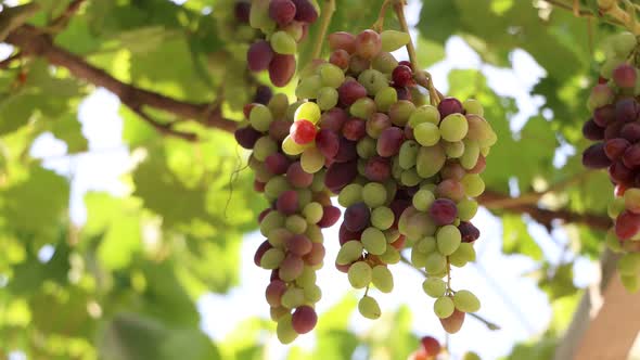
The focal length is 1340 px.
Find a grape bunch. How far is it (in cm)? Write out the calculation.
Location: (368, 179)
Edge pixels: (361, 31), (372, 318)
Apparent size = sqrt((372 - 361)**2 + (318 - 31)**2) = 287 px
Physical size ~ 22.0 cm
Depth = focal length * physical size / apparent size = 1340 * 22.0 / 287 = 102.7 cm
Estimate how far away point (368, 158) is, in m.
1.033
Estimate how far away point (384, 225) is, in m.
1.001
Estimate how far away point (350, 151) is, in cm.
103.7
